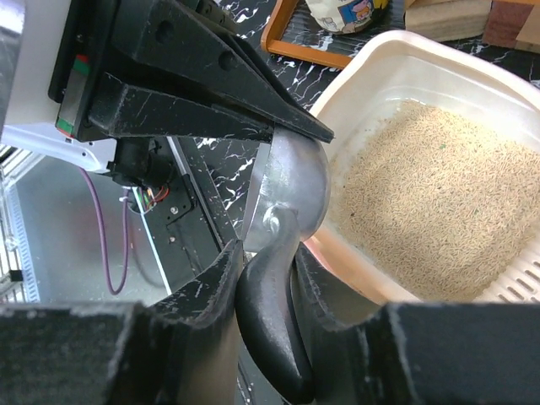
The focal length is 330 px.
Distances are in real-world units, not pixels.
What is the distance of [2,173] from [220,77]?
101.5cm

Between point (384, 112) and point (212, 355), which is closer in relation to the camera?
point (212, 355)

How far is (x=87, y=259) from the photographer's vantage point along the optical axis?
695mm

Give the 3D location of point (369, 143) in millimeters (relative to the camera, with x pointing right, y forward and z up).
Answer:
(145, 498, 94)

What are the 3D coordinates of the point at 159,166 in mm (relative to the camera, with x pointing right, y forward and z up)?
(-208, 600, 72)

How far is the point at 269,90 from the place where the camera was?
157mm

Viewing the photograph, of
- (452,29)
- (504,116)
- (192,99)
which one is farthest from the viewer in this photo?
(452,29)

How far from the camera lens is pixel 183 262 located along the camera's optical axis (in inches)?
23.57

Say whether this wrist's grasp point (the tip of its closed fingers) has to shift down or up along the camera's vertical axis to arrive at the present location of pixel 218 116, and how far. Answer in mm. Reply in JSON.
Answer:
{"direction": "up", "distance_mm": 61}

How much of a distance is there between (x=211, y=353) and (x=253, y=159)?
0.526 metres

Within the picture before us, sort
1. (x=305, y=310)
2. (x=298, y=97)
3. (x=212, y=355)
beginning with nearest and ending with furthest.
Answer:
(x=212, y=355)
(x=305, y=310)
(x=298, y=97)

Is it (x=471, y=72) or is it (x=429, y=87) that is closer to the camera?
(x=471, y=72)

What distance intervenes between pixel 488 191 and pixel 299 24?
0.414 m

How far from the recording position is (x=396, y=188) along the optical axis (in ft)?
1.515

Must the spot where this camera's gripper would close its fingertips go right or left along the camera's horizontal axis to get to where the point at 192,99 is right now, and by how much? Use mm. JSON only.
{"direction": "left", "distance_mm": 33}

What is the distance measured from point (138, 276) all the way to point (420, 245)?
1.648 feet

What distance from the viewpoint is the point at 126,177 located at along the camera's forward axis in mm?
534

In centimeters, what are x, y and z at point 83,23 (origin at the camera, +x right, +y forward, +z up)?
(-6.5, 11.2, 6.3)

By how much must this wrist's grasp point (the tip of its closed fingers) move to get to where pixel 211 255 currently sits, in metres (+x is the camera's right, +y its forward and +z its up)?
(-0.107, 0.431, -0.067)

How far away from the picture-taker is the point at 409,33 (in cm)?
35.0

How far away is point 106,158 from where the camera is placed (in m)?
0.492

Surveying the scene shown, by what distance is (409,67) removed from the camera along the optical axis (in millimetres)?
439

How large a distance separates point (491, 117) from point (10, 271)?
0.997 m

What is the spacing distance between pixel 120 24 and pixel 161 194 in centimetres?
55.4

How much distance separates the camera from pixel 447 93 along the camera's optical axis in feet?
1.425

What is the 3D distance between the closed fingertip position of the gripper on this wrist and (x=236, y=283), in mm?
44
